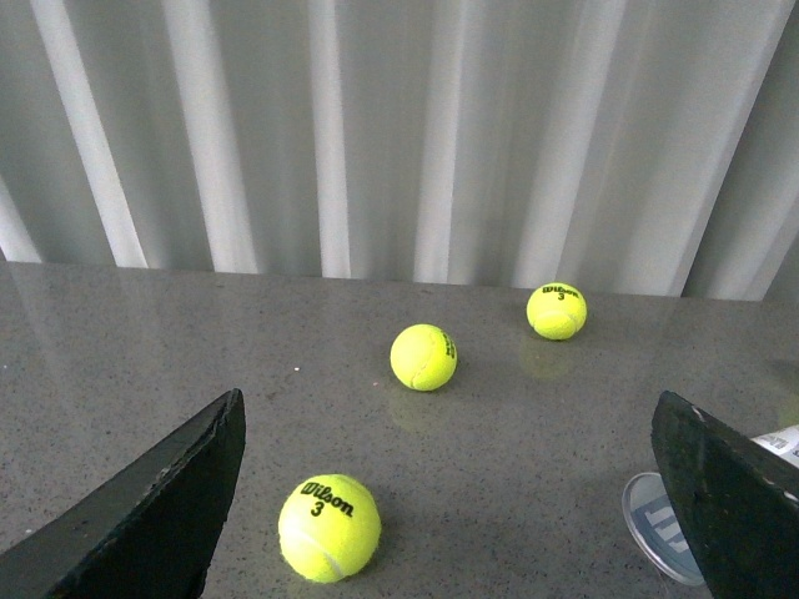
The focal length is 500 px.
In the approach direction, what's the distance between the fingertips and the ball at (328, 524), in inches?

Approx. 4.8in

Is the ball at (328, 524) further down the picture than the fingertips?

Yes

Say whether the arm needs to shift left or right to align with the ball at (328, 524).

Left

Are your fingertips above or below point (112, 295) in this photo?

Below

